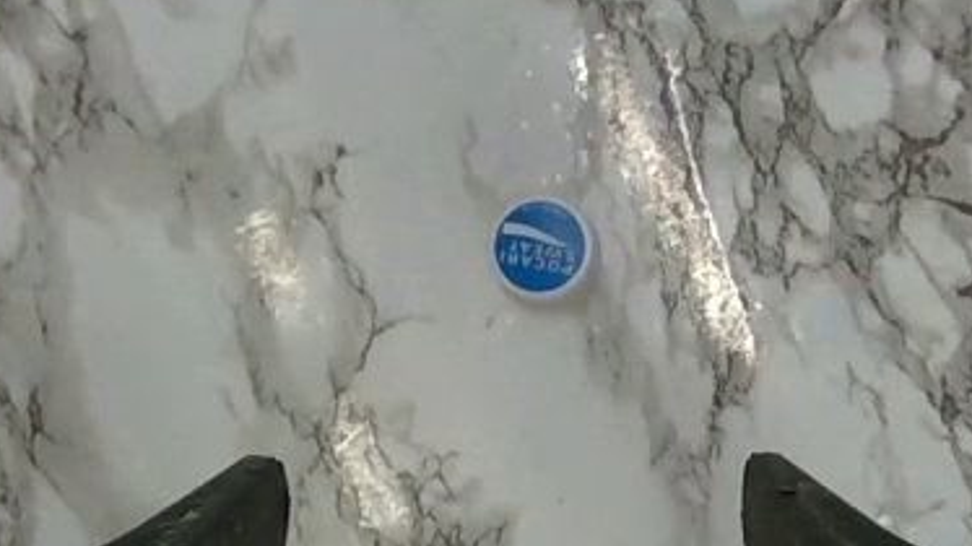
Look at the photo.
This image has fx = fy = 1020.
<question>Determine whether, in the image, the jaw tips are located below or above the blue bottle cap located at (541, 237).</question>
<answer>below</answer>
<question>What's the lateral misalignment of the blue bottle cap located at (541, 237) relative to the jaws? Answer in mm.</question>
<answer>4 to the right</answer>
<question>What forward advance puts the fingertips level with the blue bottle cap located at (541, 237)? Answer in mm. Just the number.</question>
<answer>118</answer>
